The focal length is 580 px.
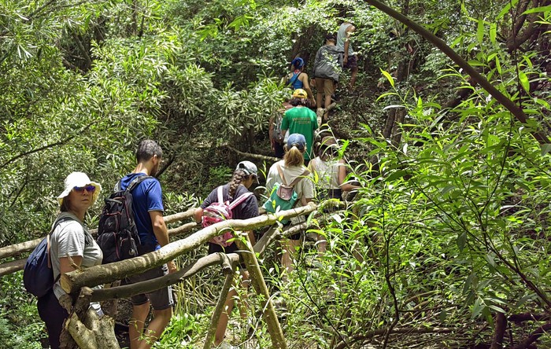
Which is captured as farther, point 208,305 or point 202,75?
point 202,75

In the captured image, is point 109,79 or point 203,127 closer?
point 109,79

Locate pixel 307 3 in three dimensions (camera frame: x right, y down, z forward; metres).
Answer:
(0.58, -3.09, 10.41)

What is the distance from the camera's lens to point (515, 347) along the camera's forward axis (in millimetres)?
2166

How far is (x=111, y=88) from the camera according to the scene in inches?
258

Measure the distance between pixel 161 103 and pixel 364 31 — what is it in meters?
3.44

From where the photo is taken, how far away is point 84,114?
6.26m

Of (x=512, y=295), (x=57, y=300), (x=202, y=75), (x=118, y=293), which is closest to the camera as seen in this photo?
(x=512, y=295)

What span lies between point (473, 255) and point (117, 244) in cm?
277

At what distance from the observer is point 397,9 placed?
25.0ft

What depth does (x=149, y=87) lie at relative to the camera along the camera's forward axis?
7.35m

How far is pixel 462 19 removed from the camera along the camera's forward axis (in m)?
6.66

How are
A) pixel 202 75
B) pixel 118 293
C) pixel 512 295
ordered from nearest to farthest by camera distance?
pixel 512 295
pixel 118 293
pixel 202 75

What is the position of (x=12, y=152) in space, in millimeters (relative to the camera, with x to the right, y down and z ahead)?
(-2489, -213, 5465)

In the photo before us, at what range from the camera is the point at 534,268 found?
200cm

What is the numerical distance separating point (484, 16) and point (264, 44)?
196 inches

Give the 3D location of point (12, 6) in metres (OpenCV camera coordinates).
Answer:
(-2.06, -1.32, 4.52)

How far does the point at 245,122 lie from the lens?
9.18 metres

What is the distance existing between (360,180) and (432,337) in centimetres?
84

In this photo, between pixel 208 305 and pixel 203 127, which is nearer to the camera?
pixel 208 305

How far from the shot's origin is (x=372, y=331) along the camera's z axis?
2.82 metres

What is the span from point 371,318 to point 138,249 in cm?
206

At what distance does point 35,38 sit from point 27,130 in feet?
3.48
